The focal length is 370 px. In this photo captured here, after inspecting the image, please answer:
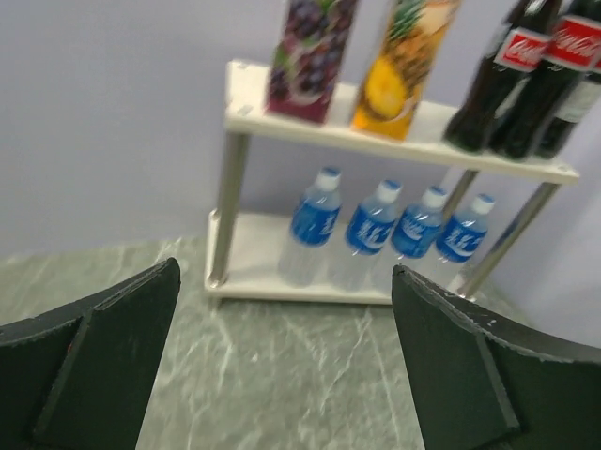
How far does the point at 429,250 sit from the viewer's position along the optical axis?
2.096 ft

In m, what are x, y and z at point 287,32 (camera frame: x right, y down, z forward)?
(-0.011, -0.193, 0.362)

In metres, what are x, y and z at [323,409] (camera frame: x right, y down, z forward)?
(0.035, 0.264, 0.529)

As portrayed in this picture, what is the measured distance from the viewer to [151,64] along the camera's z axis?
1.686 ft

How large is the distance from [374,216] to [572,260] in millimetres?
492

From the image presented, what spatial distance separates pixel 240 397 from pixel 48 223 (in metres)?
0.42

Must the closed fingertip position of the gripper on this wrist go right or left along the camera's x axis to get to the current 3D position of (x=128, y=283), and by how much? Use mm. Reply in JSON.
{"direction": "left", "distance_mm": 47}

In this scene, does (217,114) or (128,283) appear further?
(217,114)

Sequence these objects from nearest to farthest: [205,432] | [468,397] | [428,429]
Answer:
[468,397] < [428,429] < [205,432]

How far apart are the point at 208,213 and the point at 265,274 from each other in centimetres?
18.9

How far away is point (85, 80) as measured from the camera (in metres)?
0.49

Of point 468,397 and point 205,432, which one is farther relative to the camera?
point 205,432

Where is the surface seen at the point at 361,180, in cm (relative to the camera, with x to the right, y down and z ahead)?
(14.3, -10.9, 85.2)

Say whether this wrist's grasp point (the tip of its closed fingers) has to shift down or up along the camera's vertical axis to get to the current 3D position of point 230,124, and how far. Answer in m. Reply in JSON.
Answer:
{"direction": "up", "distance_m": 0.130}

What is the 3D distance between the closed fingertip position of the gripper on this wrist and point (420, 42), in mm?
331

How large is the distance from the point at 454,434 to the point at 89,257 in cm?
67.9

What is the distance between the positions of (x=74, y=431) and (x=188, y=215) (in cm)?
64.3

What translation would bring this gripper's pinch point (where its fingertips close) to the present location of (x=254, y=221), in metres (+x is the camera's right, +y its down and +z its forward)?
(-0.082, -0.029, 0.565)

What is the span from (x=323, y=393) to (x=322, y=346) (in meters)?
0.08

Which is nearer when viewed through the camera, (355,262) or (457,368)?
(457,368)

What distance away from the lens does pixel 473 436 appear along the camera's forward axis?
7.9cm

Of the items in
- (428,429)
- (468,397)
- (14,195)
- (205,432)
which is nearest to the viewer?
(468,397)

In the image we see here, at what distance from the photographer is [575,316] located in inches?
29.08

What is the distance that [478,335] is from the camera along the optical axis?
79 mm

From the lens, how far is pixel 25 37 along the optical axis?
438 mm

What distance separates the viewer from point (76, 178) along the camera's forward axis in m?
0.57

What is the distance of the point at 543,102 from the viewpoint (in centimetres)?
45.0
